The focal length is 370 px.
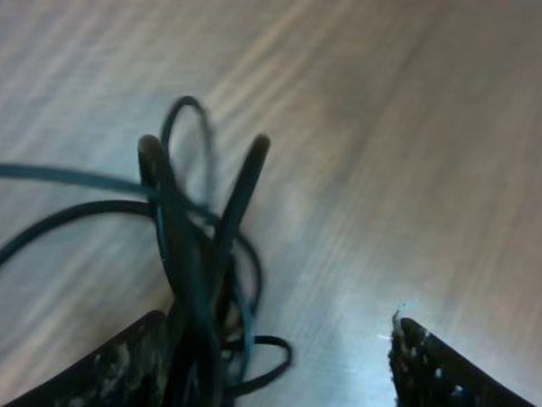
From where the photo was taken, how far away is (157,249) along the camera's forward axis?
165mm

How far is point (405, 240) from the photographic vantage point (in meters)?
0.190

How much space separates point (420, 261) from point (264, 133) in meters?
0.105

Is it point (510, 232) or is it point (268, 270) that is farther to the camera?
point (510, 232)

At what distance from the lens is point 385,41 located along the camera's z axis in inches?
7.88

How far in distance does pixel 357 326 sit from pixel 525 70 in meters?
0.187

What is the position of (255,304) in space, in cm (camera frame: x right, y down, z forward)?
(-0.7, 4.7, 17.1)

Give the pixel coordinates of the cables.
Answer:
[189, 237]

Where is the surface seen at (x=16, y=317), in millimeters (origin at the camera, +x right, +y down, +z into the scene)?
(-103, 46, 151)

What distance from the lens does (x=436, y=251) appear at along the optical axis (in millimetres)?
193

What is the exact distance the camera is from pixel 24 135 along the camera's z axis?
0.159 meters

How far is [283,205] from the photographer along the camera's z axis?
179mm

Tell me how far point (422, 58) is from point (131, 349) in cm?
20.6

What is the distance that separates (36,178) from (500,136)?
0.793 feet

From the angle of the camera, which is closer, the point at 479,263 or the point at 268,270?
the point at 268,270

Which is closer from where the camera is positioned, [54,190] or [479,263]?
[54,190]

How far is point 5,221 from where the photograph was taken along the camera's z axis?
15.4 cm

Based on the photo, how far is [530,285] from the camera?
0.203m
